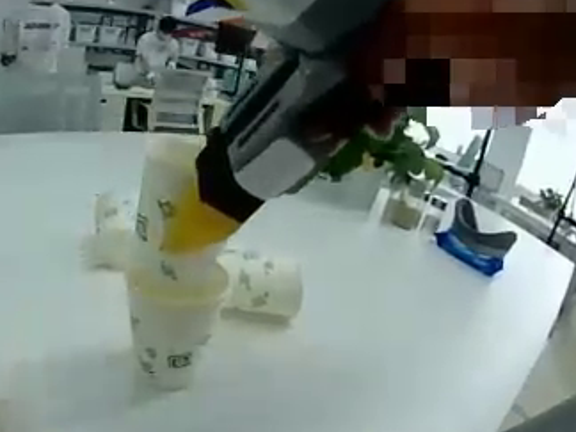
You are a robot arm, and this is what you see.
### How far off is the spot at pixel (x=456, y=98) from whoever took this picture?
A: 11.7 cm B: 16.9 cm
B

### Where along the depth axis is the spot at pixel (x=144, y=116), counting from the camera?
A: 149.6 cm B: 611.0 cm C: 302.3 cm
C

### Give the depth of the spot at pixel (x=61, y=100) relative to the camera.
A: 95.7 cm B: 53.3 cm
A

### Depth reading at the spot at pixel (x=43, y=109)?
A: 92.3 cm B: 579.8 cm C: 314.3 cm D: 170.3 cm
A

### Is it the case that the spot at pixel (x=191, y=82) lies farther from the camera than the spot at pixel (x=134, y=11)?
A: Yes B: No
B

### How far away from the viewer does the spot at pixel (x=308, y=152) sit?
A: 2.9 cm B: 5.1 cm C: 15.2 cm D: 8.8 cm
C

